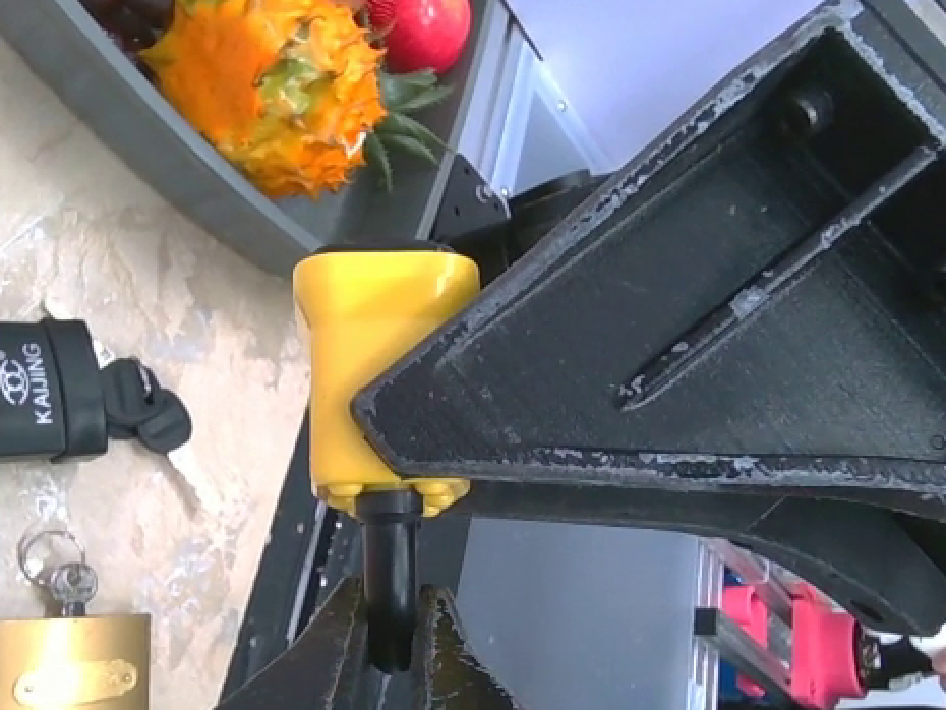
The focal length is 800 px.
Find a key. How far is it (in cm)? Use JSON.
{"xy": [74, 582], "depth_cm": 32.1}
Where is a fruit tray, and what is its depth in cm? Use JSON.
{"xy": [39, 17], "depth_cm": 30.1}
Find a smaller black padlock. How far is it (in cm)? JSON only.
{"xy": [25, 379], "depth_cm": 29.6}
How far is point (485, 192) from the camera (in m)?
0.586
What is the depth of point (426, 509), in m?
0.121
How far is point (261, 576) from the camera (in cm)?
40.9
